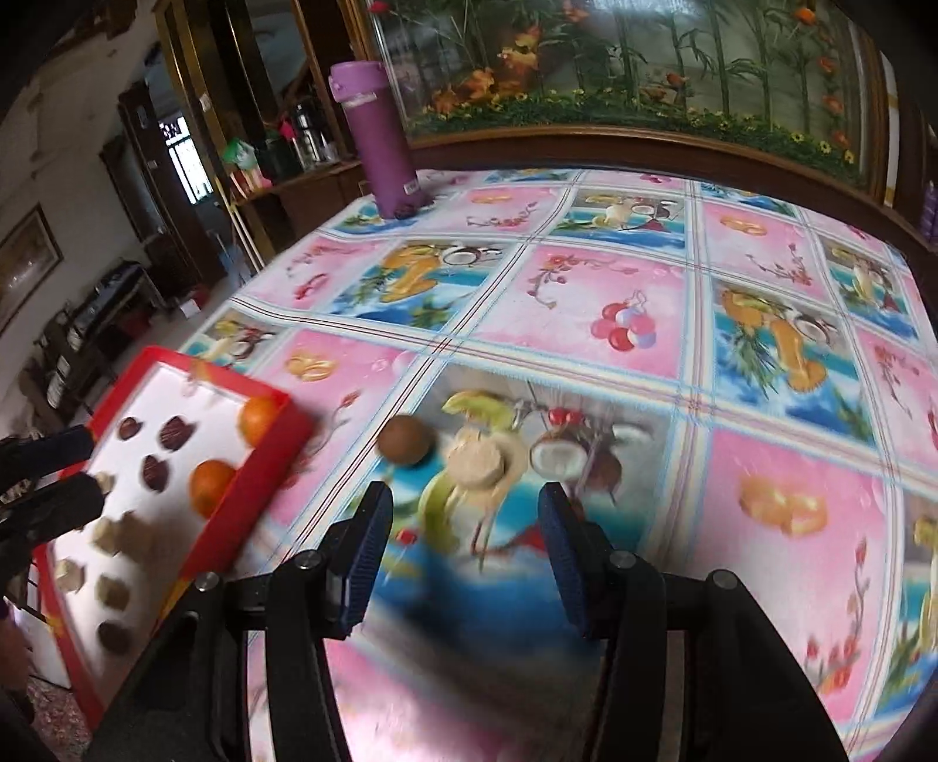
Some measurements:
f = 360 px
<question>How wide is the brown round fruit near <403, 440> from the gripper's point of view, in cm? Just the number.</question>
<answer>2.4</answer>
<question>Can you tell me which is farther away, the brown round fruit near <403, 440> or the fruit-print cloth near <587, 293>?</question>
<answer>fruit-print cloth</answer>
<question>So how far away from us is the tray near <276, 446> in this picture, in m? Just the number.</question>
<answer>0.163</answer>
